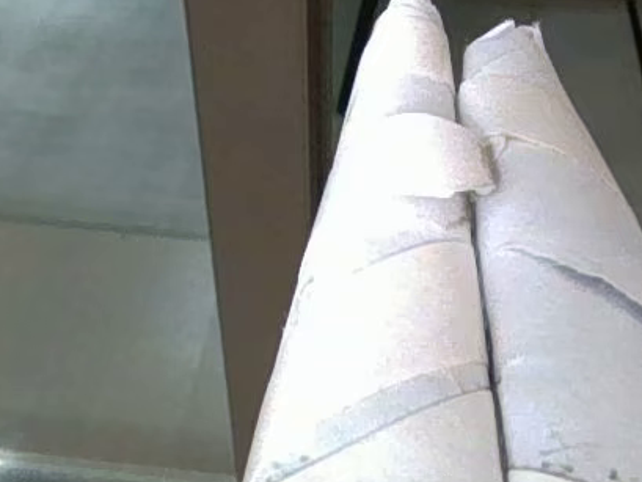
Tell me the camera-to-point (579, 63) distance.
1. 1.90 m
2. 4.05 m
1
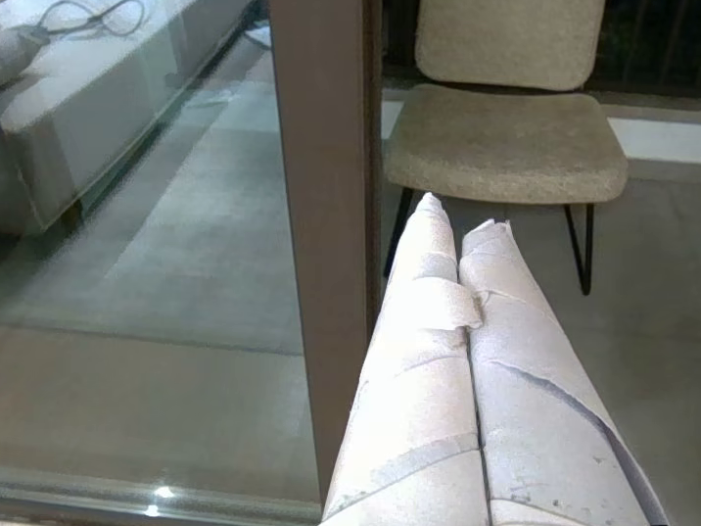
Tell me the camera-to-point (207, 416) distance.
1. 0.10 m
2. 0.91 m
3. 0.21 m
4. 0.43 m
2
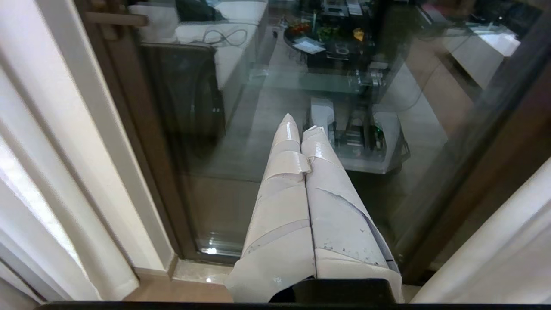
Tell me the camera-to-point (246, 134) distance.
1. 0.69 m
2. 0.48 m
1
